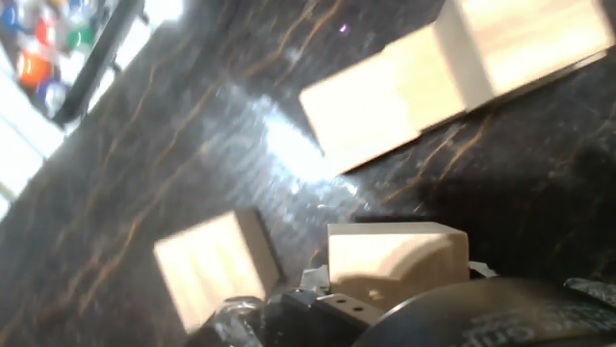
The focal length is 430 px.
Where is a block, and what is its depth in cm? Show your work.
Position in the image: (215, 258)
Endpoints: (169, 289), (269, 246)
Size in the image = sqrt((269 - 169)**2 + (289 - 246)**2) = 109 px
Actual size ~ 7.8 cm
Distance from the camera = focal length * actual size / size in the image = 430 * 7.8 / 109 = 30.8 cm
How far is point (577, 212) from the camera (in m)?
0.326
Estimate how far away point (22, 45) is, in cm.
35.1
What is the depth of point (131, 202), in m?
0.354
